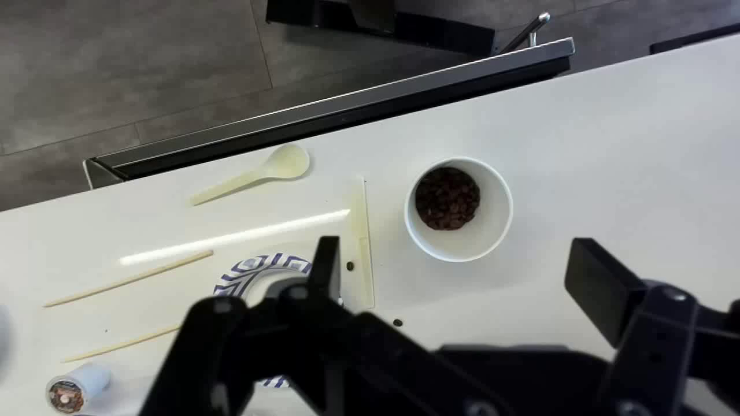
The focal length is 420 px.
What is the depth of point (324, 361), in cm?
9.7
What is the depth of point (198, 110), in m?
1.363
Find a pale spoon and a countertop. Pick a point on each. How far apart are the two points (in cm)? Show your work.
Pale spoon: at (272, 169), depth ~ 47.2 cm
Countertop: at (624, 151), depth ~ 44.5 cm
Offset across the image ~ 37.6 cm
Depth offset = 47.2 - 44.5 = 2.7 cm
Straight-line distance = sqrt(offset across the image**2 + depth offset**2) = sqrt(37.6**2 + 2.7**2) = 37.7 cm
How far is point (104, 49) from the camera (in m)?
1.372
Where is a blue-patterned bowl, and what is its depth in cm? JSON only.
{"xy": [254, 271], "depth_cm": 45.3}
